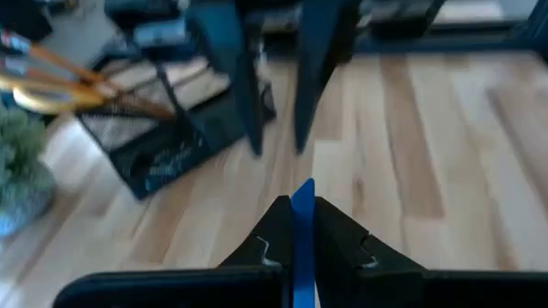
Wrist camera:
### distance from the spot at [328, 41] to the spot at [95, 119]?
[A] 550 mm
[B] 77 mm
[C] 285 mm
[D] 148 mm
C

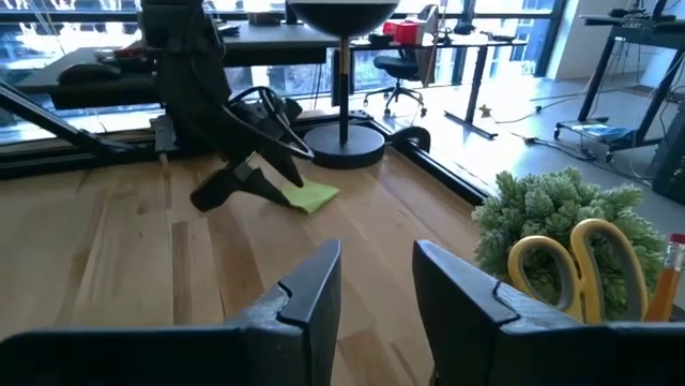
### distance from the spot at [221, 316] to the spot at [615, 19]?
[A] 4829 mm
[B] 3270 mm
B

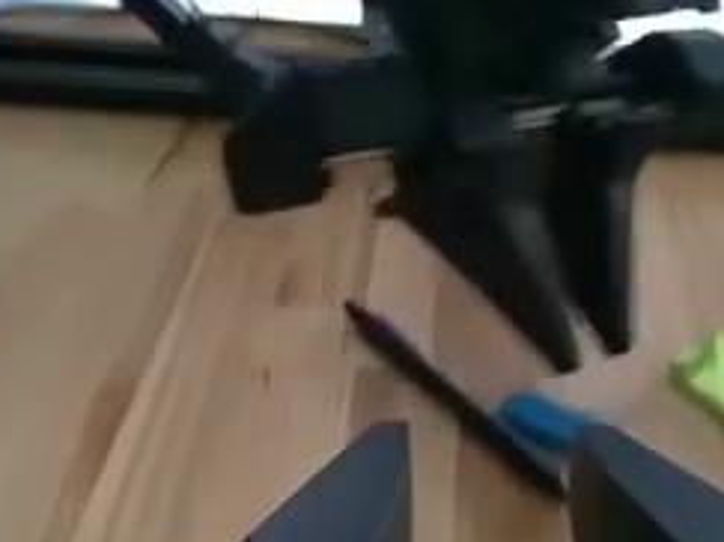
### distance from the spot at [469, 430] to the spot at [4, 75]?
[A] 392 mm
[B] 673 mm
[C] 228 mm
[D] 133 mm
A

